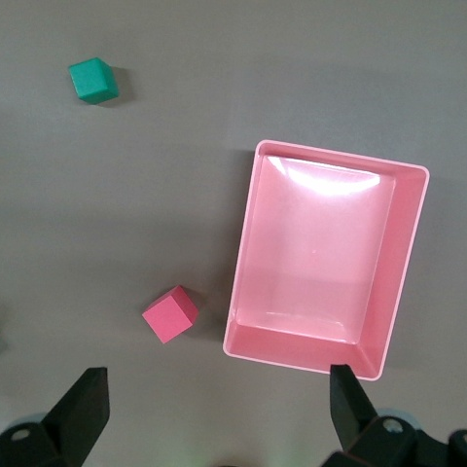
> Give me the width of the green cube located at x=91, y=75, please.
Approximately 2.5 inches
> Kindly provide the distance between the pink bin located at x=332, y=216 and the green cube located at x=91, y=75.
Approximately 17.0 inches
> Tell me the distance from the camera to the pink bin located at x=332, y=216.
Approximately 24.3 inches
